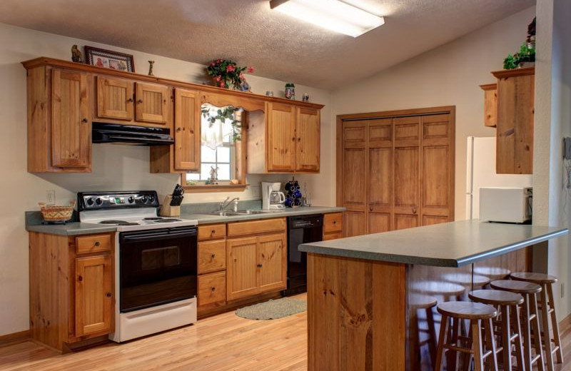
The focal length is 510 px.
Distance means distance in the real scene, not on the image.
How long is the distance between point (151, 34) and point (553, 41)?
3.13 m

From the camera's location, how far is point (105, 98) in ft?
12.7

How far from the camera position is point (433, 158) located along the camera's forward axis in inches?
228

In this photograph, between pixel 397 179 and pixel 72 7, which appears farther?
pixel 397 179

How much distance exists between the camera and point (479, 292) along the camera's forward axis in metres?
2.77

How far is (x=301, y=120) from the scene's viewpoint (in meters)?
5.66

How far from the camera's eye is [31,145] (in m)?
3.76

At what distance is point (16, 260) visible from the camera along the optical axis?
3756 millimetres

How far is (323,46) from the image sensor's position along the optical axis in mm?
5184

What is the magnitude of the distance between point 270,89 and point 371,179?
5.53 ft

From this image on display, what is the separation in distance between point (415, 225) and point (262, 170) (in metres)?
1.94

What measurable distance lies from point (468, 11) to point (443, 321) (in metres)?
3.53

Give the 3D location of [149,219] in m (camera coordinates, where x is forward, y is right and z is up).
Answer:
(4.28, -1.14, -0.28)

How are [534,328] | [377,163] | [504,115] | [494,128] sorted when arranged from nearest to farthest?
[534,328] → [504,115] → [494,128] → [377,163]

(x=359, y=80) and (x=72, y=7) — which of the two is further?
(x=359, y=80)

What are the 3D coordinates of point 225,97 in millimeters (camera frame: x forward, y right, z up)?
(4859, -569, 841)

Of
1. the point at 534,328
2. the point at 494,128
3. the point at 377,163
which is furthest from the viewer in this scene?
the point at 377,163

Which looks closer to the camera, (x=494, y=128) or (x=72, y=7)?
(x=72, y=7)

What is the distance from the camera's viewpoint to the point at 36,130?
370 cm

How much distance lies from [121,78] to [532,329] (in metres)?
3.49

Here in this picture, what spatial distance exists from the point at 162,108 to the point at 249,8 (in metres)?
1.09

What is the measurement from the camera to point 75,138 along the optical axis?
3729 mm

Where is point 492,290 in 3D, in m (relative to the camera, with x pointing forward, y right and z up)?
(2.80, 1.14, -0.58)
